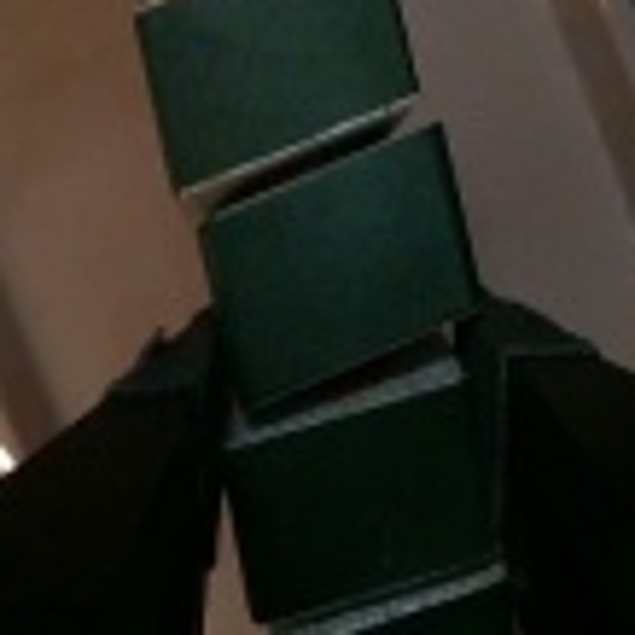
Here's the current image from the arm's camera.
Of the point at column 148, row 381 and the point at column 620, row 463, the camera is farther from the point at column 148, row 381.
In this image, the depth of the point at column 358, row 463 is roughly 12.1 cm.
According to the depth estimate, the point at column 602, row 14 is 19.0 cm from the camera.
